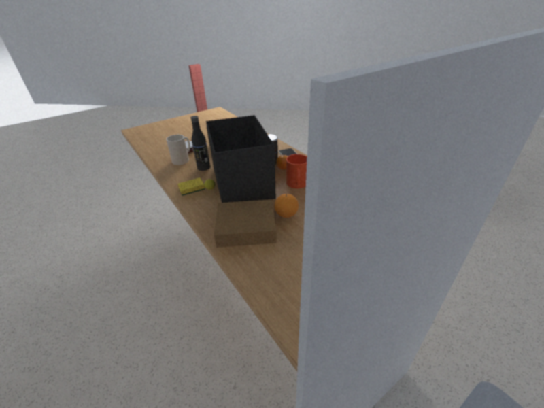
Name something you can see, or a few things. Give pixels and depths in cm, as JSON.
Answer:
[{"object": "sponge", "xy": [191, 186], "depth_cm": 114.3}, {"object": "box", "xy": [245, 224], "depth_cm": 91.0}, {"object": "mug", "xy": [178, 149], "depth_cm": 130.0}, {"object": "bottle", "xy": [199, 145], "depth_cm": 122.2}]

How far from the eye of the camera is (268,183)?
1057 mm

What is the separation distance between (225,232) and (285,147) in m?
0.717

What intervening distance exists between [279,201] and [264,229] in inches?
5.14

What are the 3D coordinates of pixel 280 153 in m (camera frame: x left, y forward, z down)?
(-0.040, 1.391, -0.239)

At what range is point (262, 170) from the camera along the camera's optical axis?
101.8 centimetres

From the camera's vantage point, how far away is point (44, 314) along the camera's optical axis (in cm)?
168.1

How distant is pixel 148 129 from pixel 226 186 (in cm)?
95.5

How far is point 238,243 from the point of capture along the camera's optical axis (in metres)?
0.902

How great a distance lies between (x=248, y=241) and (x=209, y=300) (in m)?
0.984

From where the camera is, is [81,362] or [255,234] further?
[81,362]

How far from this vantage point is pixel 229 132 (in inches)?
48.04

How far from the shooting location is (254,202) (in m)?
1.001

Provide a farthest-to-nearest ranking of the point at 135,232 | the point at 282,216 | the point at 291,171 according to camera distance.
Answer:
the point at 135,232, the point at 291,171, the point at 282,216

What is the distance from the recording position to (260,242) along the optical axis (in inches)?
35.64

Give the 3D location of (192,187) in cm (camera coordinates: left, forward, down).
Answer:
(30.9, 113.9, -6.4)

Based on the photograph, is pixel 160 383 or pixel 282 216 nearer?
pixel 282 216

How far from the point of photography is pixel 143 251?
2.069m
